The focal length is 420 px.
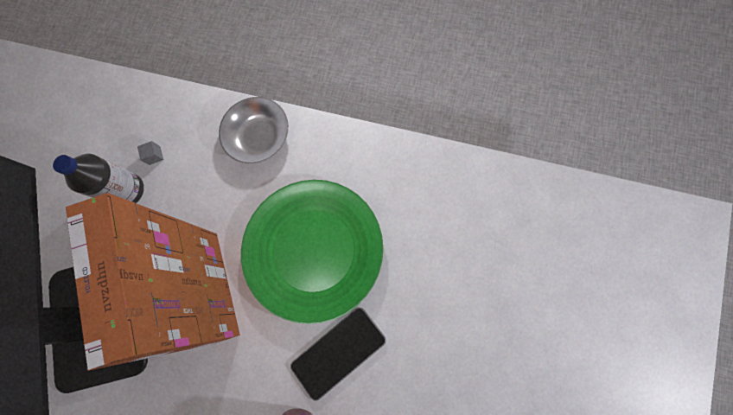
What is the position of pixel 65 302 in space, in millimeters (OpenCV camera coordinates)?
(-552, 173, 760)

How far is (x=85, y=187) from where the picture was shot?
68.9 cm

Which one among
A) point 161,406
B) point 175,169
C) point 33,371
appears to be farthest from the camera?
point 175,169

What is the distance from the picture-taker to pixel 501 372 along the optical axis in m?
0.677

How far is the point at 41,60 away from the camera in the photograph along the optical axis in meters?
0.899

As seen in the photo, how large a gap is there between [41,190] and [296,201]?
1.724ft

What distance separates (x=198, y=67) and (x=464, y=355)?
142.1cm

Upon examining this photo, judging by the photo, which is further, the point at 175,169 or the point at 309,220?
the point at 175,169

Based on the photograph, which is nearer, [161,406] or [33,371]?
[33,371]

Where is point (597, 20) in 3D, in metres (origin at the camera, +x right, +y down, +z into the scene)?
(0.817, -0.661, 1.467)

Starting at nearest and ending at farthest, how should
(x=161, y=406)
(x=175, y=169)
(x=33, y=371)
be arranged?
(x=33, y=371) < (x=161, y=406) < (x=175, y=169)

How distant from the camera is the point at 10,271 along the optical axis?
0.605 m

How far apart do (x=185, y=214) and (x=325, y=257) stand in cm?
28.5

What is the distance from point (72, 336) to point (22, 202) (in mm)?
233

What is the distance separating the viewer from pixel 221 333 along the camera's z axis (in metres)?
0.660

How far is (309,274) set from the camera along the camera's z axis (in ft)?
2.420

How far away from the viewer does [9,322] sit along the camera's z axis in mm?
583

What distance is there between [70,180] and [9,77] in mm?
430

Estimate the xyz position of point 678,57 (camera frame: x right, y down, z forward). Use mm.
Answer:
(1058, -509, 1409)

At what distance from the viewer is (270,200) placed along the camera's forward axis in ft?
2.484

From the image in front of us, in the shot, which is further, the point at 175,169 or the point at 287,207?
the point at 175,169

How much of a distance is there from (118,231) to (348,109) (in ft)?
3.551

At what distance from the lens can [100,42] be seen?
163.6 cm
